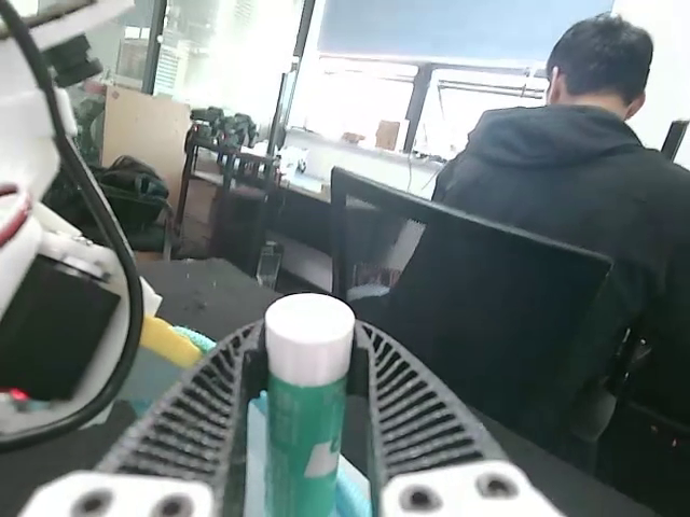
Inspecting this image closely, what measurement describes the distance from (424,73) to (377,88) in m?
0.295

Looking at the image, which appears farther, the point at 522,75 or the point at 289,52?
the point at 289,52

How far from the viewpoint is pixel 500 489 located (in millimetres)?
78

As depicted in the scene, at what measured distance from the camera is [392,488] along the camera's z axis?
7.7 cm

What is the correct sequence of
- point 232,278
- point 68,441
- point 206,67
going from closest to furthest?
point 68,441 < point 232,278 < point 206,67

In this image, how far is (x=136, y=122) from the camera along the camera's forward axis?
2.109 m

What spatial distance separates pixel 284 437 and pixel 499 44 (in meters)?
2.458

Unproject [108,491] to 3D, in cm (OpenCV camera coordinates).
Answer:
(-3.5, 3.6, 7.4)

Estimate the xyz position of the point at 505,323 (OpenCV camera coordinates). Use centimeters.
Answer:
(23.5, 9.9, 69.1)

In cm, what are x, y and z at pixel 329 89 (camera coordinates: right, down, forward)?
(-5.4, -97.4, 290.0)

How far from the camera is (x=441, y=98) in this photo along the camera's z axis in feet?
8.125

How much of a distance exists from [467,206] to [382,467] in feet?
2.391

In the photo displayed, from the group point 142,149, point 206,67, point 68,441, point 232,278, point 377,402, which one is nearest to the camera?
point 377,402

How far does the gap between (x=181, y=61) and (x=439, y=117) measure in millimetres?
1565

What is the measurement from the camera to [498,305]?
2.267 ft

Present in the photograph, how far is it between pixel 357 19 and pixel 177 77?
1.110 meters

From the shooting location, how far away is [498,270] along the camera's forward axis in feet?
2.226

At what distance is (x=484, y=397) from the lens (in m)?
0.720

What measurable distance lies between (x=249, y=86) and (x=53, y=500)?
10.626ft

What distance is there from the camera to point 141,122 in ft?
6.943

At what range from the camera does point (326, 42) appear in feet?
9.460

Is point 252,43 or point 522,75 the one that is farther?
point 252,43

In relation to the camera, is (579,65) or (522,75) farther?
(522,75)
